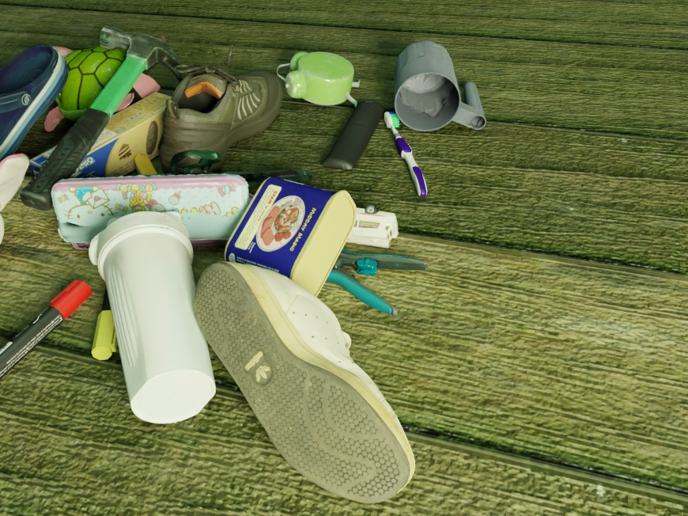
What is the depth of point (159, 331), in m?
0.63
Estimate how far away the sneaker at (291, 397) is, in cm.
61.5
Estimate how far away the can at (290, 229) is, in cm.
73.9
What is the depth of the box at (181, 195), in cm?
80.1
